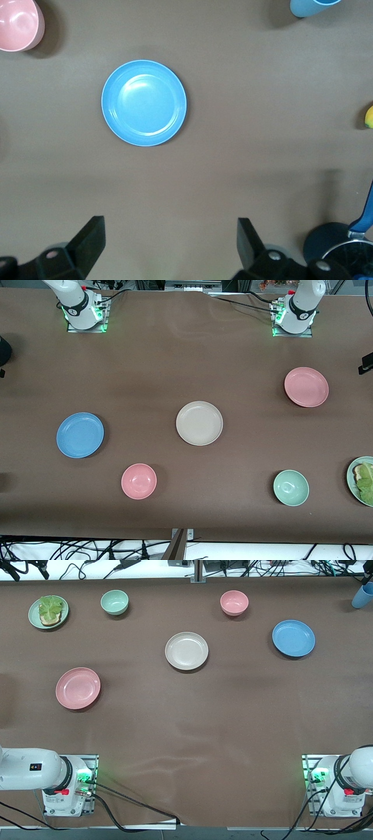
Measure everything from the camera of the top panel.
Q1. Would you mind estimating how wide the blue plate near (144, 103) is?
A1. About 20.1 centimeters.

